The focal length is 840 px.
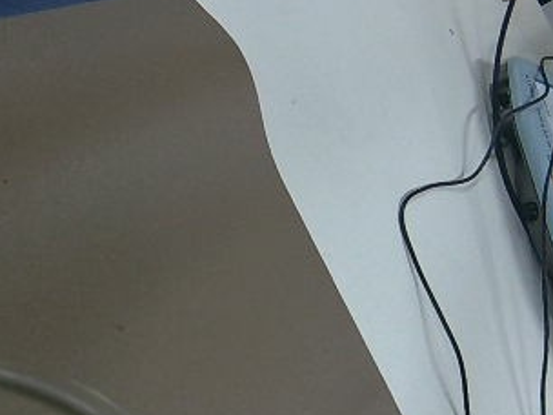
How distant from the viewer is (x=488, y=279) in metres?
0.660

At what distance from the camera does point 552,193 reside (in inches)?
28.12

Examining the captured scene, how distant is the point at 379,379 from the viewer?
0.365 metres

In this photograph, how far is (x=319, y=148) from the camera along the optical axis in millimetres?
569

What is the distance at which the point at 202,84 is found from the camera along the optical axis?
349 mm

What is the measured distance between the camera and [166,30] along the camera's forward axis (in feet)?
1.135

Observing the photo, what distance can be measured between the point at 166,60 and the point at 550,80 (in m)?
0.538

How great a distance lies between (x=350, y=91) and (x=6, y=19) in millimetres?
359

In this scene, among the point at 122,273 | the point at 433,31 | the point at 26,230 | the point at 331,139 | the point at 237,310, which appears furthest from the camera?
the point at 433,31

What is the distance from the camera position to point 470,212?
0.676 m

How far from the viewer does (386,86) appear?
25.80 inches

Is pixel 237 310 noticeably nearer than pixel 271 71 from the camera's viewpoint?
Yes

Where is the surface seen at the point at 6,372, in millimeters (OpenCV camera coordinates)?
(-80, 49, 243)

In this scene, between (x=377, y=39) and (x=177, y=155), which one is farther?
(x=377, y=39)

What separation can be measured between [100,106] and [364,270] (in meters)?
0.287

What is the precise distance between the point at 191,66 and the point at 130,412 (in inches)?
5.78

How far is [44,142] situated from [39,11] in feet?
0.175

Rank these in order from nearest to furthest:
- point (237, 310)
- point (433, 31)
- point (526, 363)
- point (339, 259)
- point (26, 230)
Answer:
point (26, 230) → point (237, 310) → point (339, 259) → point (526, 363) → point (433, 31)

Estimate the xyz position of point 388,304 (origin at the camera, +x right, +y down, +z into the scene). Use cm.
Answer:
(7.2, 6.4, 56.2)

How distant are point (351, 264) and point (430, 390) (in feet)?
0.320

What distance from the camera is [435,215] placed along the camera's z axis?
640 mm

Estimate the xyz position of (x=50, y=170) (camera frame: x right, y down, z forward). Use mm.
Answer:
(-77, -13, 283)

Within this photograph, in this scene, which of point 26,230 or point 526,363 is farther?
point 526,363
